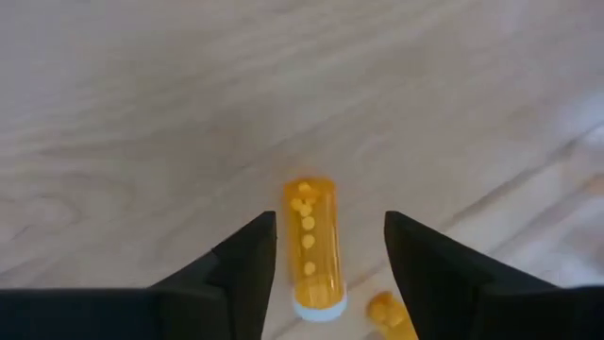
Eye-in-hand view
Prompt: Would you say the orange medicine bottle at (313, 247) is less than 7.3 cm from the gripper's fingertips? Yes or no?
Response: Yes

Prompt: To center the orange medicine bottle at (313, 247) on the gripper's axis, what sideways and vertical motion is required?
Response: Left 0.6 cm and down 2.3 cm

